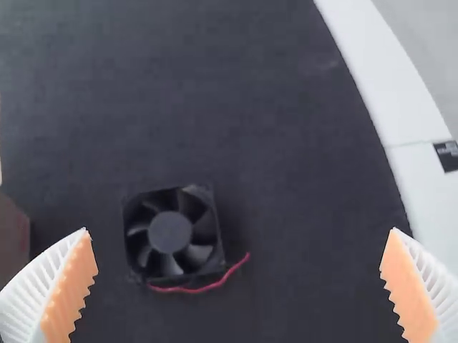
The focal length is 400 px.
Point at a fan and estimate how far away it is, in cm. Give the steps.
Pixel: (172, 237)
Opposite edges: (126, 244), (218, 227)
Size in the image = sqrt((218 - 126)**2 + (244 - 227)**2) = 94 px
Real size ~ 9.0 cm
Distance from the camera = focal length * real size / size in the image = 400 * 9.0 / 94 = 38.3 cm
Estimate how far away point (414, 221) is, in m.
0.40
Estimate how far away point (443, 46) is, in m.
0.52
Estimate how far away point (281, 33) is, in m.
0.54
